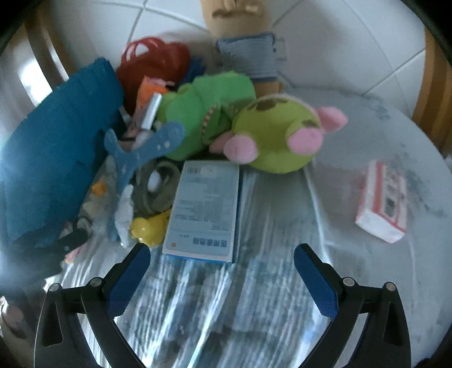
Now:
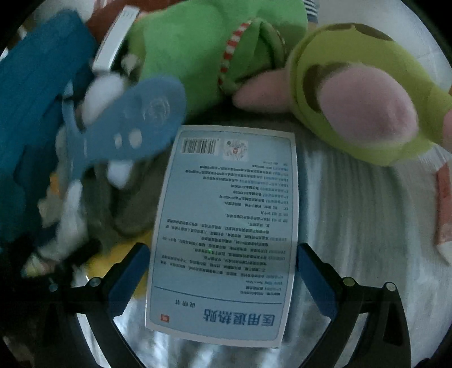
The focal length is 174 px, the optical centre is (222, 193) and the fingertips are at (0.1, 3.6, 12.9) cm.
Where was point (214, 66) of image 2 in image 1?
[198, 132]
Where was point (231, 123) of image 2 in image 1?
[209, 160]
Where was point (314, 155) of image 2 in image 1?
[250, 173]
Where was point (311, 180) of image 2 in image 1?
[245, 185]
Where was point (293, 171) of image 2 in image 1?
[236, 180]
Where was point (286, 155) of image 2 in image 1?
[233, 173]
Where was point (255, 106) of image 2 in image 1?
[218, 151]
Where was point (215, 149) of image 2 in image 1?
[201, 171]
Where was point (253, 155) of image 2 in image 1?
[218, 173]
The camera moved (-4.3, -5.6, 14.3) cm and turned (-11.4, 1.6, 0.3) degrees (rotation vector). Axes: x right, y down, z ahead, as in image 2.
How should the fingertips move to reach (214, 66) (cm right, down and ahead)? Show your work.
Match in image 1: (198, 132)
Lens distortion: large, but it has little effect on this depth
With the camera's turn undone = (198, 132) rotated by (11.4, -1.6, -0.3) degrees = (190, 89)
Parallax in x = 190 - 214 = -24 px
Pixels from centre = 190 - 222 = -32 px
Depth = (focal length · move right - pixels from centre · move ahead) / parallax = (174 · (-4.3) - (-32) · 14.3) / (-24) = (-748.2 - (-457.6)) / (-24) = -290.6 / (-24) = 12.1 cm
Right of the camera ≈ -0.7 cm
Down from the camera ≈ -10.9 cm
From the fingertips = (right, down, depth) - fingertips = (-0.7, -10.9, 12.1) - (0.1, 3.6, 12.9) = (-0.8, -14.5, -0.8) cm
Between the fingers? no
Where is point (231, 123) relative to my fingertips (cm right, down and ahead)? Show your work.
Match in image 1: (209, 160)
Lens distortion: small
With the camera's turn undone = (209, 160) rotated by (11.4, -1.6, -0.3) degrees = (203, 122)
Parallax in x = 203 - 231 = -28 px
Pixels from centre = 203 - 222 = -19 px
Depth = (focal length · move right - pixels from centre · move ahead) / parallax = (174 · (-4.3) - (-19) · 14.3) / (-28) = (-748.2 - (-271.7)) / (-28) = -476.5 / (-28) = 17.0 cm
Right of the camera ≈ 0.9 cm
Down from the camera ≈ -7.2 cm
From the fingertips = (right, down, depth) - fingertips = (0.9, -7.2, 17.0) - (0.1, 3.6, 12.9) = (0.8, -10.8, 4.1) cm
Between the fingers? no
